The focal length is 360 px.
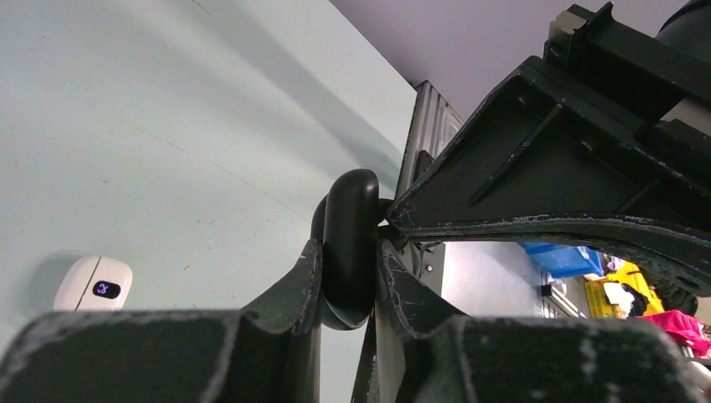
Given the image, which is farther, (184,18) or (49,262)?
(184,18)

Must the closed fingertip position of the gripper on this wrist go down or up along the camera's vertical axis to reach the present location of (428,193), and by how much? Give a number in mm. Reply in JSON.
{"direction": "up", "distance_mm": 23}

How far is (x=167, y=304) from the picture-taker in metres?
0.333

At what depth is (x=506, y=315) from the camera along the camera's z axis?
76.0 cm

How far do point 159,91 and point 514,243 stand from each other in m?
0.799

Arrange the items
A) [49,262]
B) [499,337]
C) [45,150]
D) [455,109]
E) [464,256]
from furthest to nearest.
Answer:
[455,109] → [464,256] → [45,150] → [49,262] → [499,337]

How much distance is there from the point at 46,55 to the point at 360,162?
396 mm

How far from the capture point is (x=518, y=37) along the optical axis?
0.707 m

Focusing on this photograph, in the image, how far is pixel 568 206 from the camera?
0.130 meters

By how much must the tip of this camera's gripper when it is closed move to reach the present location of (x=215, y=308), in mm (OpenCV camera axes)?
(-142, 88, 213)

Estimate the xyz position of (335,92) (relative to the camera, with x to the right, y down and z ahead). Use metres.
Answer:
(-0.037, -0.181, 0.598)

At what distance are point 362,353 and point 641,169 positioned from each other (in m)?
0.416

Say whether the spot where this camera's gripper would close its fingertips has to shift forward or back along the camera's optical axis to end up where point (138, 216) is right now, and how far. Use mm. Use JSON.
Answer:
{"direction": "forward", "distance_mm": 191}

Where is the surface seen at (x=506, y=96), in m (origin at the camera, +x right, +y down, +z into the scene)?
(0.058, -0.042, 0.141)

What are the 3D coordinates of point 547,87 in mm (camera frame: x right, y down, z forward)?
(69, -41, 130)

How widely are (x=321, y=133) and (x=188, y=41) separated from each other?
208 millimetres

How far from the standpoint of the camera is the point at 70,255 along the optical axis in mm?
296

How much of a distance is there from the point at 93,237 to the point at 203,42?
273mm

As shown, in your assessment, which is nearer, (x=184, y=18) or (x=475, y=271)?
(x=184, y=18)

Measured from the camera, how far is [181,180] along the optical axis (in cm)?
37.9

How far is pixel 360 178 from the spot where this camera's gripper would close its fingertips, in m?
0.029

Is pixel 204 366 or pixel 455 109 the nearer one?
pixel 204 366

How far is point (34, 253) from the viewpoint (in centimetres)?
28.2

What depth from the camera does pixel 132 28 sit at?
39.5 centimetres

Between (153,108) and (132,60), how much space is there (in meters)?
0.058

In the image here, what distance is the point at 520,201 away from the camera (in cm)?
13.7

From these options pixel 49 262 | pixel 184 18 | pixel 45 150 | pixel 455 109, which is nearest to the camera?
pixel 49 262
